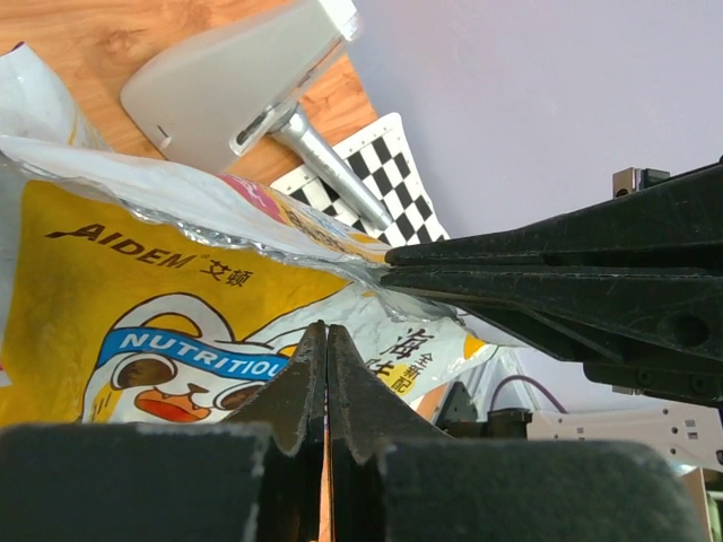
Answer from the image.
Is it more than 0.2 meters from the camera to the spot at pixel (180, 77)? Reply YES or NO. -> YES
